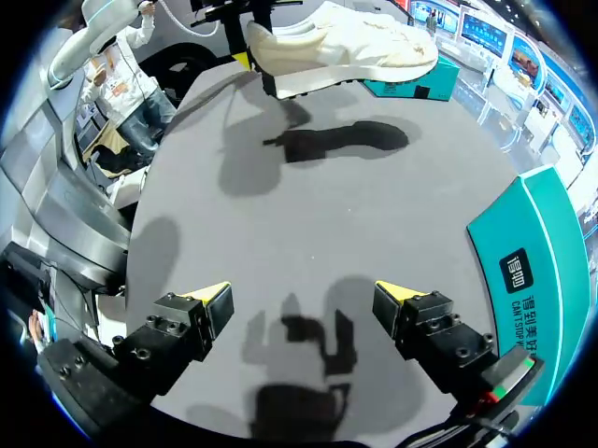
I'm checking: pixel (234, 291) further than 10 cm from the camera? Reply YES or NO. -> YES
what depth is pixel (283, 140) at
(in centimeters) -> 36.8 cm
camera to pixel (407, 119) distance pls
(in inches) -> 15.3 in
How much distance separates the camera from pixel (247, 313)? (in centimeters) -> 22.4 cm
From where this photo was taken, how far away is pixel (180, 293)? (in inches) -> 9.4 in
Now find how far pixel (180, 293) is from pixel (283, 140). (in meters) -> 0.327 m
